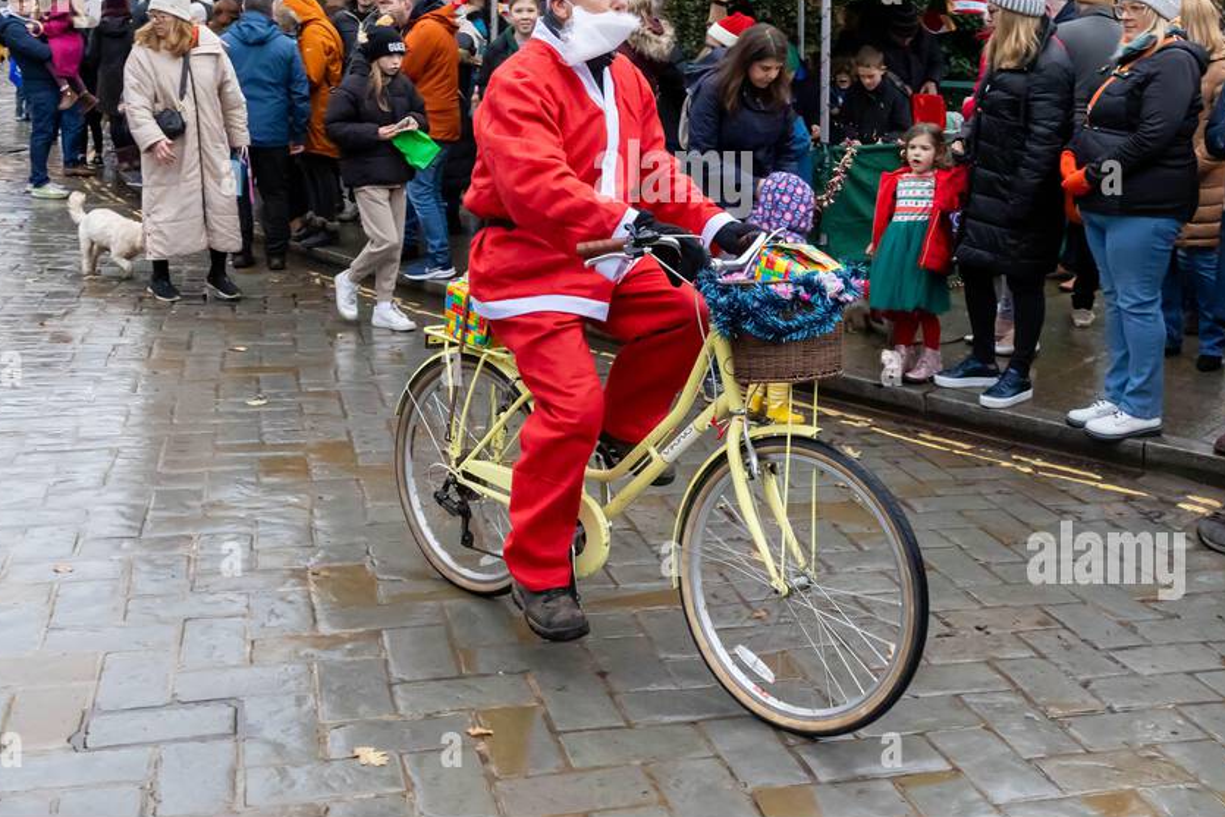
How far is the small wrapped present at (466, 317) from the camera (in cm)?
500.4
